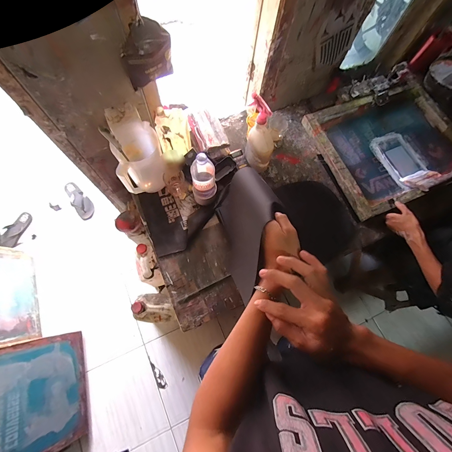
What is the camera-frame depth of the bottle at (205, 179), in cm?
75.7
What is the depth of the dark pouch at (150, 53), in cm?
61.0
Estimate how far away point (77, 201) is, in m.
1.45
